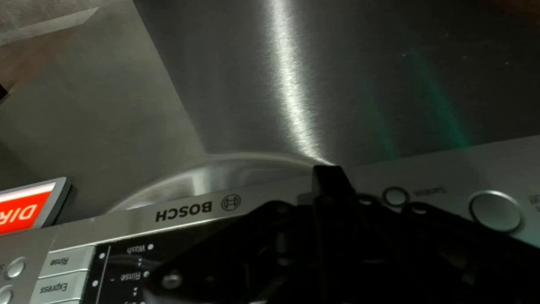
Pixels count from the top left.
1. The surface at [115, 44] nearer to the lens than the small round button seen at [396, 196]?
no
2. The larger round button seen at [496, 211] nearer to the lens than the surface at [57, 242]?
yes
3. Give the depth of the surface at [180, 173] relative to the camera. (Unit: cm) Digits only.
24.1
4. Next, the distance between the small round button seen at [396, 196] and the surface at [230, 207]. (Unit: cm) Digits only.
8.9
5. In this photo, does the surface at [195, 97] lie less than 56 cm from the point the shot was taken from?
yes
